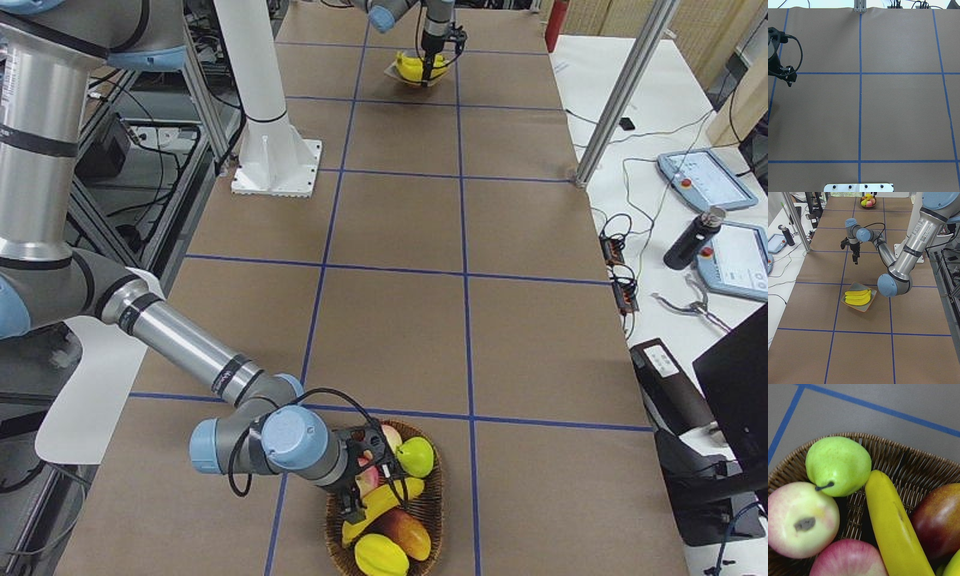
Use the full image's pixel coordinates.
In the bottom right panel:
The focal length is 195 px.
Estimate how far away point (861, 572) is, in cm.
18.7
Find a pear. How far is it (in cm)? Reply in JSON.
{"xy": [837, 464], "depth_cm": 19.6}
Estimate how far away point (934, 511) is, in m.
0.212
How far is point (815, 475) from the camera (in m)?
0.202
